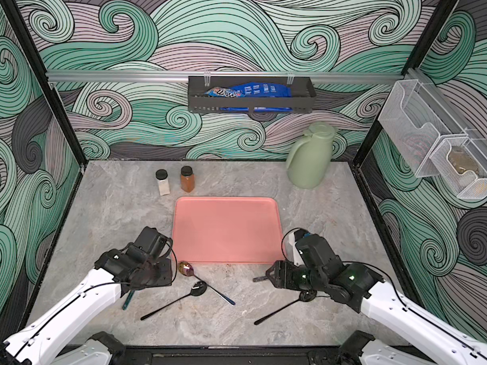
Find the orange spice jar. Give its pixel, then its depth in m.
(187, 177), 1.069 m
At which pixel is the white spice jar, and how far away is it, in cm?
(161, 174), 105.9 cm
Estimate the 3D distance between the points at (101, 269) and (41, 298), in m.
0.476
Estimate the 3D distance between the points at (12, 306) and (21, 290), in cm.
5.3
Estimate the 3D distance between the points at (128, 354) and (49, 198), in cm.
59.7
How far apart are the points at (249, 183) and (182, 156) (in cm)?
32.0
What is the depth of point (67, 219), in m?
1.049
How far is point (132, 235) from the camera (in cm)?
100.6
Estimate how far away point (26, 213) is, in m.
0.905
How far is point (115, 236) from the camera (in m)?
1.002
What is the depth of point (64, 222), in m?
1.063
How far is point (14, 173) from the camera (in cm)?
84.7
